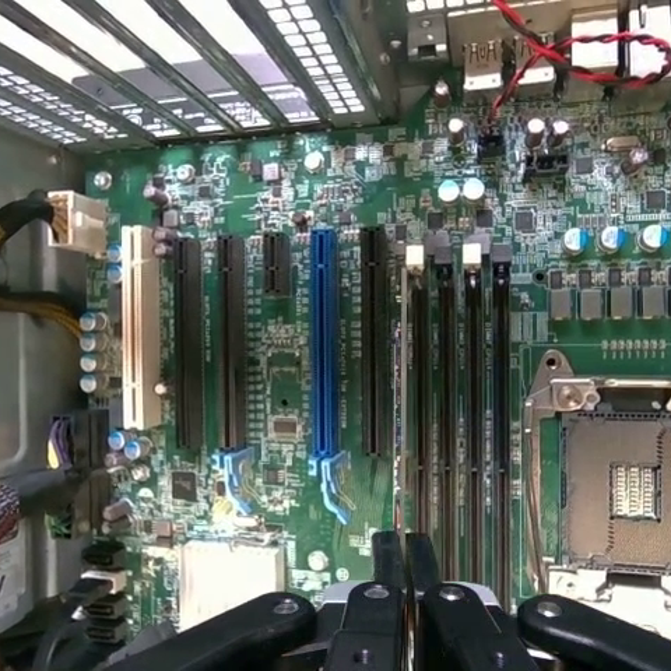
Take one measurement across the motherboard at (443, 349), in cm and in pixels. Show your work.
Actual size ≈ 18.9 cm
Edges: (442, 570), (445, 78)
Apparent size = √((445 - 442)² + (570 - 78)²) = 492 px
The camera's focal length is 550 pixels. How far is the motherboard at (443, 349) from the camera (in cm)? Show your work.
Depth = focal length · actual size / apparent size = 550 · 18.9 / 492 = 21.1 cm
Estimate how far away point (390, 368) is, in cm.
22.0
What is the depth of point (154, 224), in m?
0.244
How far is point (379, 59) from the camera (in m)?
0.191
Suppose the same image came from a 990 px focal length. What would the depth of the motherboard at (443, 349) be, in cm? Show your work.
Depth = focal length · actual size / apparent size = 990 · 18.9 / 492 = 38.0 cm
